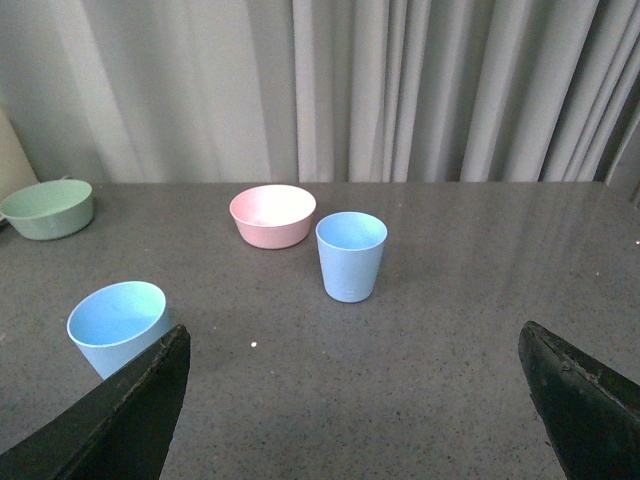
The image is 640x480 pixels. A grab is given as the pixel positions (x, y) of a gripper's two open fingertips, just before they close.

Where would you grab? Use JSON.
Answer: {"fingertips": [[310, 264], [387, 270]]}

